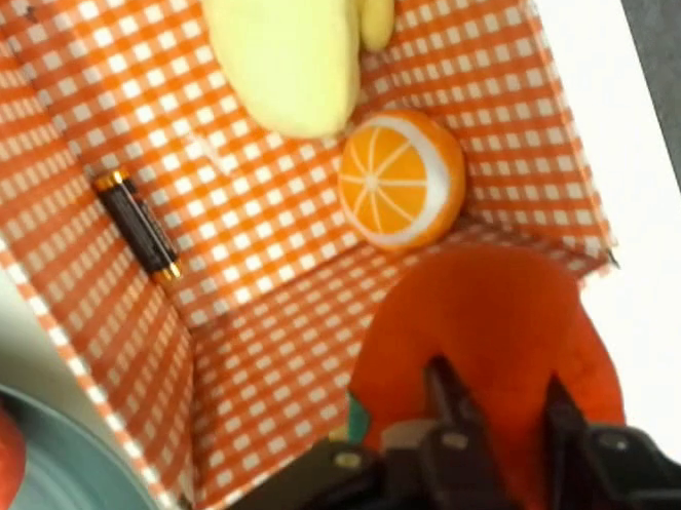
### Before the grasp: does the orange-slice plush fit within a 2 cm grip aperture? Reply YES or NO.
NO

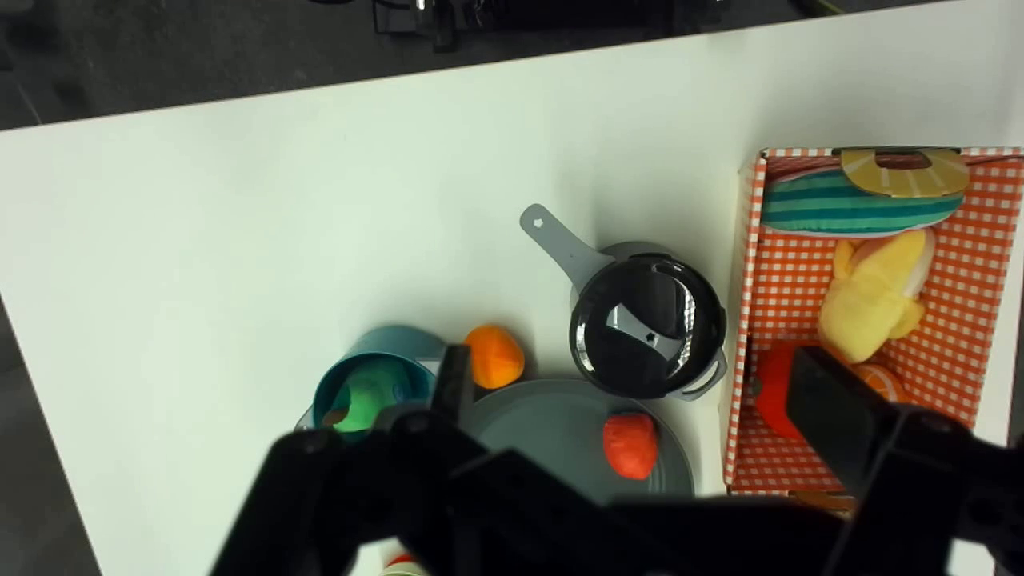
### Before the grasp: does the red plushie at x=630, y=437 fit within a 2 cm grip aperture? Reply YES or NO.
NO

